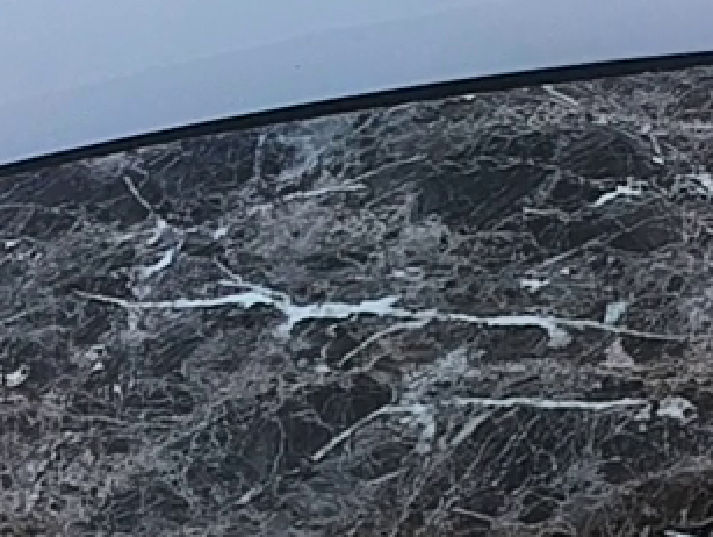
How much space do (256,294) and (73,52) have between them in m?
0.224

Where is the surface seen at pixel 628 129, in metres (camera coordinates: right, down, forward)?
(0.148, -0.077, 0.415)

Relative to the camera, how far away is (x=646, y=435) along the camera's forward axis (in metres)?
0.311

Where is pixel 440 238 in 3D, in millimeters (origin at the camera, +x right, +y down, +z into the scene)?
(43, -15, 403)

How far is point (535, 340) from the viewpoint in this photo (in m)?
0.354

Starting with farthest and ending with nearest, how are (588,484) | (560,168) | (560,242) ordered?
(560,168) → (560,242) → (588,484)

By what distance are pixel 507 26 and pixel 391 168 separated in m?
0.117

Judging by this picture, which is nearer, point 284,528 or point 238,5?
point 284,528

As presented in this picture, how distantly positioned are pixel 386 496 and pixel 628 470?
0.334ft

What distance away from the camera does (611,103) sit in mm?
430

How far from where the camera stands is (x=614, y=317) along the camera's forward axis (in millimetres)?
348

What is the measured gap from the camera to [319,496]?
33.6 cm

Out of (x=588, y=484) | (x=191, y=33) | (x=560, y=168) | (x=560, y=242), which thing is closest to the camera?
(x=588, y=484)

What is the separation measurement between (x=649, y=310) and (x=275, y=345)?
0.180 m

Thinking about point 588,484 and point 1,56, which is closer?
point 588,484

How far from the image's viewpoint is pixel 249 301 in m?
0.412

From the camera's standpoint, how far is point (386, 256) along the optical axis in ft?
1.328

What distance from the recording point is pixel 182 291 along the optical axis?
429 mm

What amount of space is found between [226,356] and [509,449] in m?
0.150

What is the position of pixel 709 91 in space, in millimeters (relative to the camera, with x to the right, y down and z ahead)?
(201, -102, 417)

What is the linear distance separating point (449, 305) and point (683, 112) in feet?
0.580

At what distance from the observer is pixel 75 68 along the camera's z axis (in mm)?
507

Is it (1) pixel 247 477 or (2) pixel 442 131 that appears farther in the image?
(2) pixel 442 131
